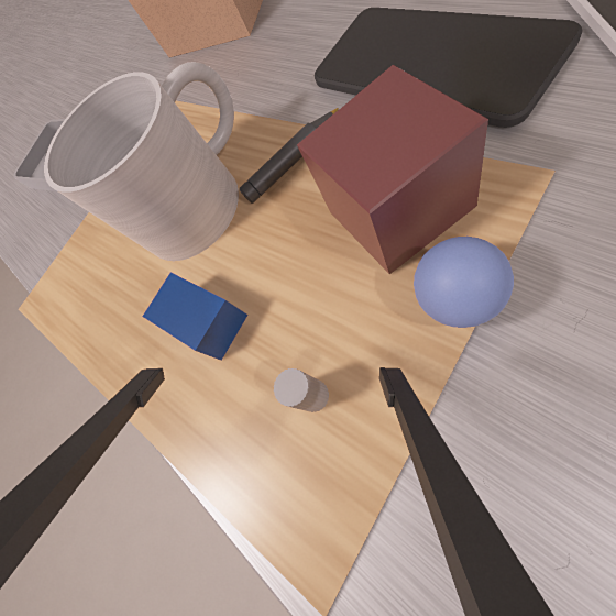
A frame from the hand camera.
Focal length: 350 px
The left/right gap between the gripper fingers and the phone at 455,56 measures 0.102 meters to the right.
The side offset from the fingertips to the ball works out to 0.072 meters to the right.
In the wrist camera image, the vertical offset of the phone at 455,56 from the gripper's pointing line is 0.133 meters up.
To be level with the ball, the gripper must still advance 0.029 meters.
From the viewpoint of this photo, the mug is 0.188 meters away.
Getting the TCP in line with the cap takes 0.009 meters to the right and 0.025 meters down.
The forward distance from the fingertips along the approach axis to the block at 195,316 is 0.077 meters.
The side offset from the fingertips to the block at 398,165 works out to 0.048 meters to the right.
